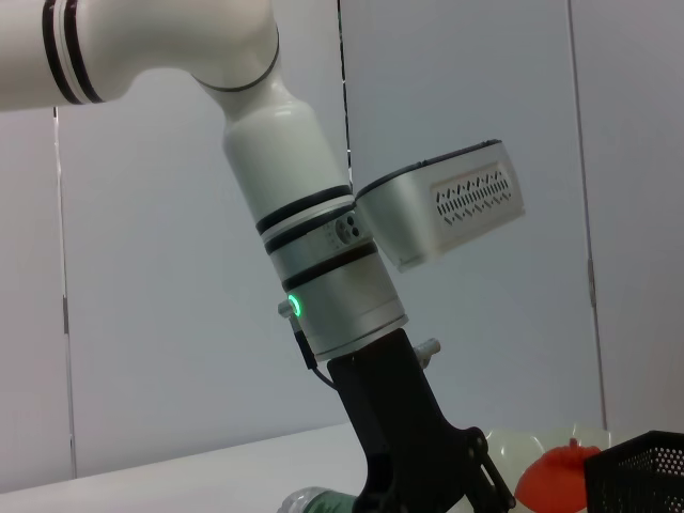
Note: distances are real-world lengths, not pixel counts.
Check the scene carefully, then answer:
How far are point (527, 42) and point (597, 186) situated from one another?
18.3 cm

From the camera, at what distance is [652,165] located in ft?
1.941

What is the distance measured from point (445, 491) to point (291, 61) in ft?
2.439

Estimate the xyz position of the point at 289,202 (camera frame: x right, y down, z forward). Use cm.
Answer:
(-3.2, -3.0, 34.4)

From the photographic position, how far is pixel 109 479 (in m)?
0.729

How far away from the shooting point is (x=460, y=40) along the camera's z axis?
78.7cm

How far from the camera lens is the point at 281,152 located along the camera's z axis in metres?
0.348

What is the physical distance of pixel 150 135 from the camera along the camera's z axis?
84.6cm

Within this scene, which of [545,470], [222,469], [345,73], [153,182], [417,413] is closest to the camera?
[417,413]

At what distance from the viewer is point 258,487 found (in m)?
0.664

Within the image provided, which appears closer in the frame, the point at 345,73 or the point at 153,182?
the point at 153,182

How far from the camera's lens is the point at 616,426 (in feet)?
2.068

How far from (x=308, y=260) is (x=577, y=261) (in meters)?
0.405

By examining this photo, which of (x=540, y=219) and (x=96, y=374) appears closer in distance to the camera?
(x=540, y=219)

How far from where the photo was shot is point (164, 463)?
78.7 centimetres

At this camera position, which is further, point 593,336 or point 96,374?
point 96,374

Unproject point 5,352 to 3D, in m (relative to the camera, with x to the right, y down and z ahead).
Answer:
(-0.397, 0.109, 0.755)

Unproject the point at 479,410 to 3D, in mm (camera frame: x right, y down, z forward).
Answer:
(156, 183, 778)

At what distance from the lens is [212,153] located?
88.2cm

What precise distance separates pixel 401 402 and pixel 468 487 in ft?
0.196

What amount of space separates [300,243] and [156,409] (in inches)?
22.38

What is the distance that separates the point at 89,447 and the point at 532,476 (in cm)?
55.8

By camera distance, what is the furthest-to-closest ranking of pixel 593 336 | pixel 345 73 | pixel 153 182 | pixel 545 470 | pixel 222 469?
pixel 345 73 > pixel 153 182 > pixel 222 469 > pixel 593 336 > pixel 545 470
